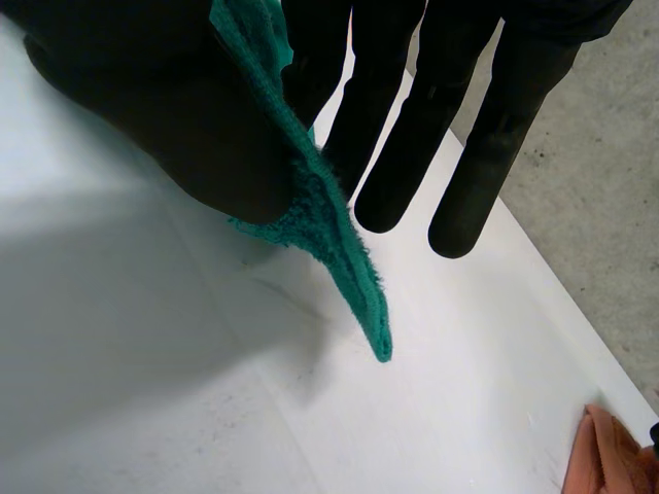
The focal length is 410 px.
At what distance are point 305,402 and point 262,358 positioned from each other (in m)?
0.024

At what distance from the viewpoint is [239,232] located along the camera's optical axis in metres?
0.176

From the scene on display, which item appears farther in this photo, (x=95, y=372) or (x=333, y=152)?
(x=333, y=152)

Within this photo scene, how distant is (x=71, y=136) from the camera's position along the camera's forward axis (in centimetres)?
14.4

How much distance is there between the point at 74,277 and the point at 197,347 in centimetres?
4.3

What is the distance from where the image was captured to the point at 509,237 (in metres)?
0.506

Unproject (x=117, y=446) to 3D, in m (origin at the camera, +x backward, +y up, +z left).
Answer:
(-0.104, -0.052, 0.054)

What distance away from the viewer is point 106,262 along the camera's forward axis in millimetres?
128

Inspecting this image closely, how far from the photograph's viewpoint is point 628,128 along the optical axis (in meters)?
0.505

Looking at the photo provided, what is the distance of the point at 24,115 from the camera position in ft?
0.447

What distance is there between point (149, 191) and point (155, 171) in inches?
0.47

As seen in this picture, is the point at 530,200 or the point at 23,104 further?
the point at 530,200

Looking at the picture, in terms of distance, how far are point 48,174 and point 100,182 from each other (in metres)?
0.015

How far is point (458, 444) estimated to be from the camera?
202mm

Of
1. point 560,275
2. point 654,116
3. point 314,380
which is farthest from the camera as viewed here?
point 560,275

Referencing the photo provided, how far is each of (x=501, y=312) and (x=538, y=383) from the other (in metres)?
0.060

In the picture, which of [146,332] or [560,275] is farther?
[560,275]

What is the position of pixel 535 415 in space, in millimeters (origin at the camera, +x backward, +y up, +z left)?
(-276, -118, -144)

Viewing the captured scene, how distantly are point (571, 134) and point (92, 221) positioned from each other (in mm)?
592

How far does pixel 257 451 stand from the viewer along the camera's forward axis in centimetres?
12.9

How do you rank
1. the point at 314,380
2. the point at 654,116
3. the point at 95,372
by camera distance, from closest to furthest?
1. the point at 95,372
2. the point at 314,380
3. the point at 654,116

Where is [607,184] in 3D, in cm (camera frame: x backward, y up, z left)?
(-52.9, 7.8, -37.0)

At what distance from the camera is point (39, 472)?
0.299 ft
